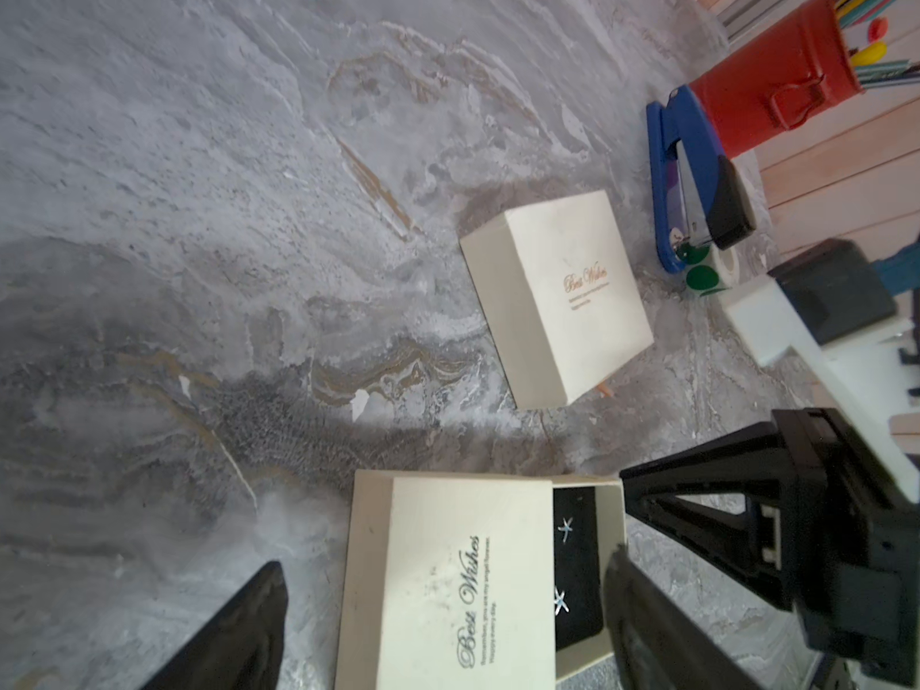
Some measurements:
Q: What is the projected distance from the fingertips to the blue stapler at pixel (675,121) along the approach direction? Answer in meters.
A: I'd say 0.323 meters.
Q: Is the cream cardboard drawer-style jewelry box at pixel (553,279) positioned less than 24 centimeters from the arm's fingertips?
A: Yes
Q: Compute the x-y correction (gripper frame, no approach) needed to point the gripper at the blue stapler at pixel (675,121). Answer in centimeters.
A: Aligning the claw with the blue stapler at pixel (675,121) in gripper coordinates takes 20.2 centimeters to the right and 10.5 centimeters up.
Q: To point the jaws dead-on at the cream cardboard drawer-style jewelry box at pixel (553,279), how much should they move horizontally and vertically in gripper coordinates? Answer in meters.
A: Go 0.053 meters to the right and 0.032 meters up.
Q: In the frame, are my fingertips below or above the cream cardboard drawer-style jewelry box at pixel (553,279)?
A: The fingertips appear below the cream cardboard drawer-style jewelry box at pixel (553,279) in the frame.
